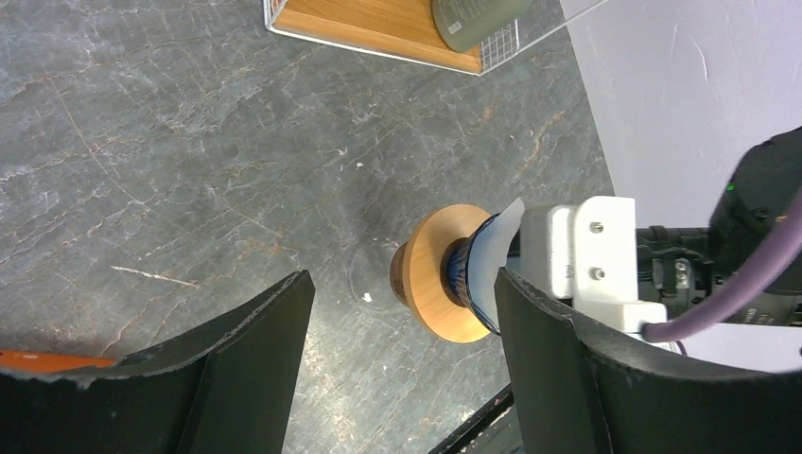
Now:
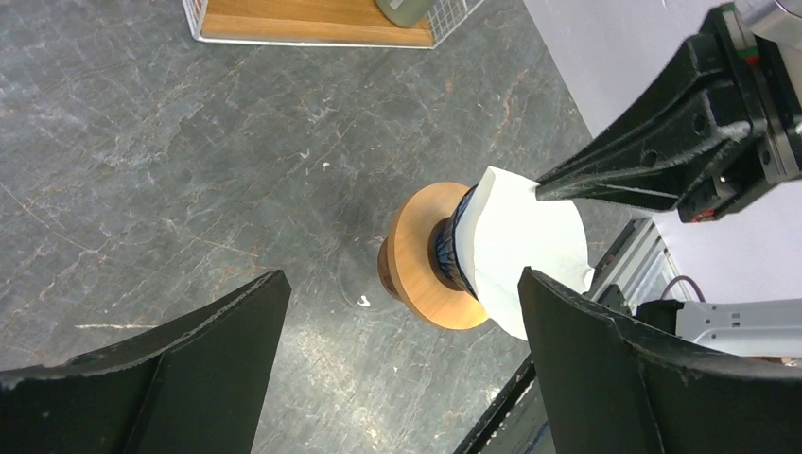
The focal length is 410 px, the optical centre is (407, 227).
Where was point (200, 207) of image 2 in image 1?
[239, 181]
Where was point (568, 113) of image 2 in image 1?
[595, 160]
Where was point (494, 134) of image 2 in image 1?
[520, 167]
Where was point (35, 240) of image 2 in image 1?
[93, 183]
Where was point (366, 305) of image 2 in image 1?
[370, 302]
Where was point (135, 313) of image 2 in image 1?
[164, 266]
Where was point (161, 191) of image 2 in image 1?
[209, 160]
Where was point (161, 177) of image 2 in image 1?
[211, 147]
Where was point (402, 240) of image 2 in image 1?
[419, 250]
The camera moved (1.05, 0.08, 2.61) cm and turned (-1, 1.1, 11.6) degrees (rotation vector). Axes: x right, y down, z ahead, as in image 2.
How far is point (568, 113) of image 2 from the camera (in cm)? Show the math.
Same point in image 1: (595, 160)
Lens distortion: small
With the camera's turn undone = (595, 160) rotated by (1, -1.1, -11.6) degrees = (568, 118)
Parallax in y = 118 − 113 = 5 px, too small to triangulate
Estimated depth ≈ 71.7 cm
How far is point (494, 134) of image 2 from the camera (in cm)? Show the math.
Same point in image 1: (520, 167)
Lens distortion: small
With the camera's turn undone = (520, 167) rotated by (1, -1.1, -11.6) degrees = (497, 139)
Parallax in y = 139 − 134 = 5 px, too small to triangulate
Estimated depth ≈ 60.0 cm
